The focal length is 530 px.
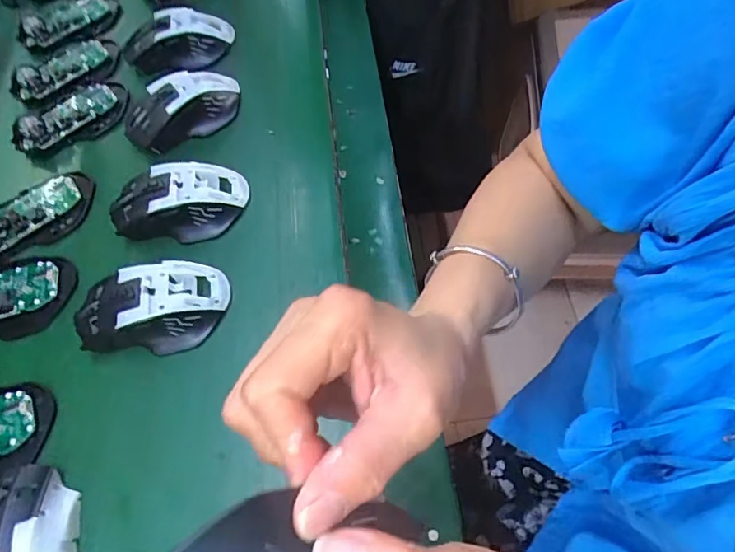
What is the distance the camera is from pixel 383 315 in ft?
0.670

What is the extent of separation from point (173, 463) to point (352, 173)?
27.1cm

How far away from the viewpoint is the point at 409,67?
69.6 centimetres

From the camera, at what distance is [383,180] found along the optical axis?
1.518 ft

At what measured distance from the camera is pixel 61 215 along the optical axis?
47.3 cm

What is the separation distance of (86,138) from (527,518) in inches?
21.97

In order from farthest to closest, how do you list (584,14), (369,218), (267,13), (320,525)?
(584,14)
(267,13)
(369,218)
(320,525)

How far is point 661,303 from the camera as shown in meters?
0.266

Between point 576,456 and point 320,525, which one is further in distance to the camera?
point 576,456

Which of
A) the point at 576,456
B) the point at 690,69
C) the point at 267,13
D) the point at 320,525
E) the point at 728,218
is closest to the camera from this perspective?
the point at 320,525

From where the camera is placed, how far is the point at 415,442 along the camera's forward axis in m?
0.186

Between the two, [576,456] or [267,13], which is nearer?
[576,456]

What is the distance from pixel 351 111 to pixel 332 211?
0.373 feet

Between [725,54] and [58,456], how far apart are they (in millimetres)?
450

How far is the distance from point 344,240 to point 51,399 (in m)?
0.250

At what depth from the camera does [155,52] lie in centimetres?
57.0

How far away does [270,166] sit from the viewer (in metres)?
0.483

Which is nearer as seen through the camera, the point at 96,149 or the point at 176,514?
the point at 176,514

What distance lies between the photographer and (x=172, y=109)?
1.609 feet

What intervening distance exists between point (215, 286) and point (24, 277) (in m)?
0.169

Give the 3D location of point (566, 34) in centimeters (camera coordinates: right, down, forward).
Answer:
(40.2, -48.7, 107.1)

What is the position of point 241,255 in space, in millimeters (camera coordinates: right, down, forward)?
(-105, -17, 442)

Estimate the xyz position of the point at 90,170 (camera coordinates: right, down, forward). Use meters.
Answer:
(-0.263, -0.100, 0.503)
